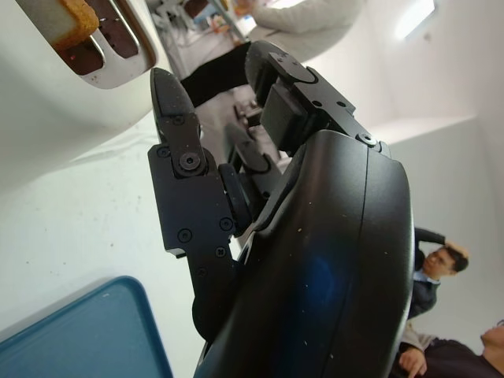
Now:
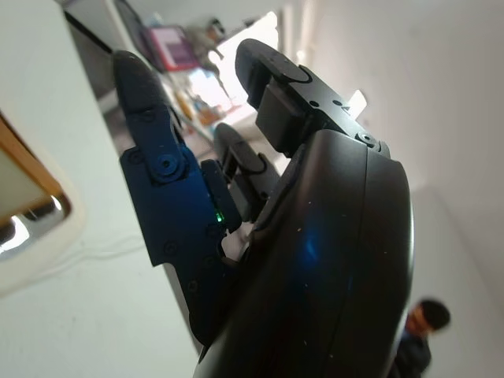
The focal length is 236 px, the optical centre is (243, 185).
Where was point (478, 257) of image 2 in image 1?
[501, 201]
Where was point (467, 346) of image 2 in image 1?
[460, 277]
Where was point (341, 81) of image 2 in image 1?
out of view
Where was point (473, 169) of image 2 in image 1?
out of view
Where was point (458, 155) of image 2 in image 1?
out of view
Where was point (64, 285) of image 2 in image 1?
[127, 165]
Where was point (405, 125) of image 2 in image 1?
[475, 44]
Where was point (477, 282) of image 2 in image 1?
[491, 224]
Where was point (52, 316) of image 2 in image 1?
[119, 193]
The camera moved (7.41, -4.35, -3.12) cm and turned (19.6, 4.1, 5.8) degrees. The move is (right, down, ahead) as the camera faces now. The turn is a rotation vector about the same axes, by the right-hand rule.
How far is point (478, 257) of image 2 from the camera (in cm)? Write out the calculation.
Match in image 1: (501, 201)
Lens distortion: too large to triangulate
Estimated depth ~ 268.2 cm
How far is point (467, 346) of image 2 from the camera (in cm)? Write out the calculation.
Match in image 1: (460, 277)
Lens distortion: too large to triangulate
Estimated depth ~ 243.6 cm
